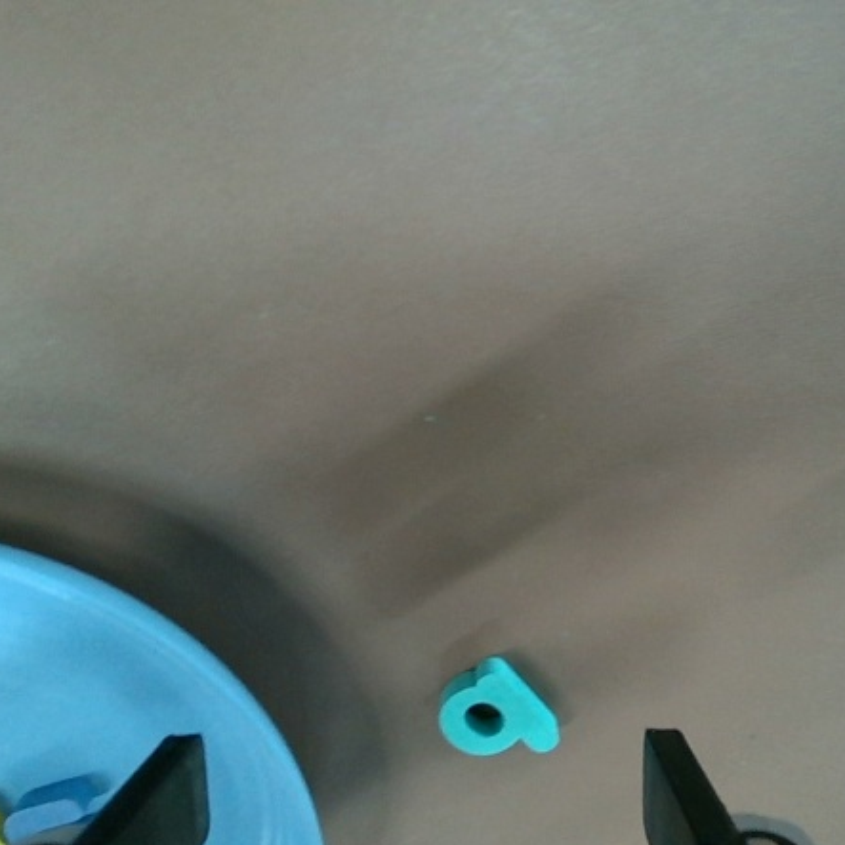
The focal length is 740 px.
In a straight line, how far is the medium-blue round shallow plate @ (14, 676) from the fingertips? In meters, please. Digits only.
0.114
